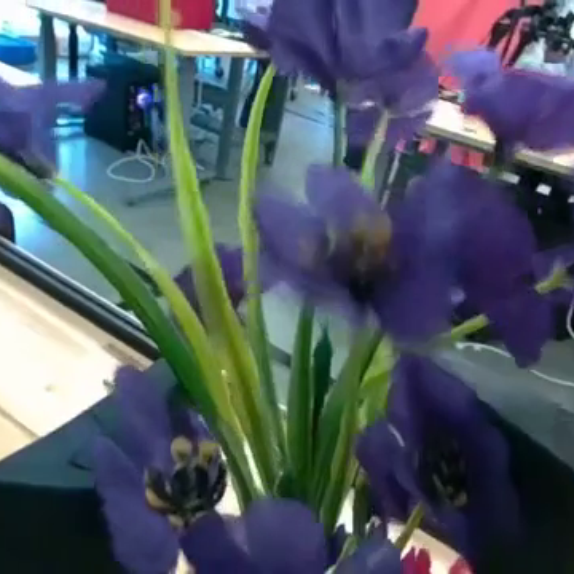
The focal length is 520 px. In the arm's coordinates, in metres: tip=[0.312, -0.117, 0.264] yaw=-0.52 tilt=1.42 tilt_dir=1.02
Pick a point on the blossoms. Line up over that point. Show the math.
Blossoms: pixel (369, 254)
Where the gripper would land: below the picture
Offset right in the picture ≈ -0.002 m
Offset up in the picture ≈ -0.017 m (measured in the arm's xy plane; from this camera angle, the point appears above the landing spot)
Picture right, in the arm's axes = (cos(yaw), sin(yaw)) = (cos(-0.52), sin(-0.52)) = (0.868, -0.497)
Picture up, in the arm's axes = (-sin(yaw), cos(yaw)) = (0.497, 0.868)
Move = offset right × picture right + offset up × picture up = -0.002 × (0.868, -0.497) + (-0.017) × (0.497, 0.868) = (-0.010, -0.014) m
New position = tip + move = (0.312, -0.117) + (-0.010, -0.014) = (0.302, -0.131) m
Distance to move = √((-0.010)² + (-0.014)²) = 0.017 m
Lined up before moving (within 0.02 m)? 0.017 < 0.02, so yes
